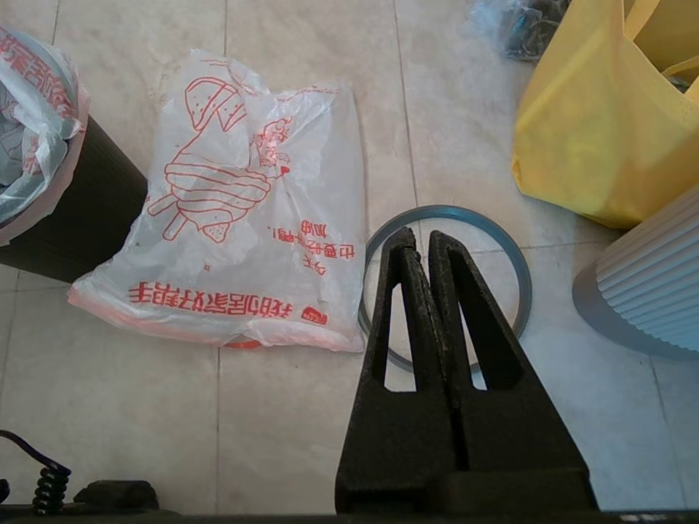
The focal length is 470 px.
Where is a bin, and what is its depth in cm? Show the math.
Position in the image: (79, 225)
Opposite edges: (30, 271), (127, 157)
Span in the image = √((127 - 30)² + (271 - 157)²) = 150 px
True span ≈ 18.4 cm
Depth = focal length · true span / span in the image = 470 · 18.4 / 150 = 57.7 cm
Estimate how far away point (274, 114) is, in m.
0.693
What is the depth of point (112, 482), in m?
0.551
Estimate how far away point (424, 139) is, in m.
0.766
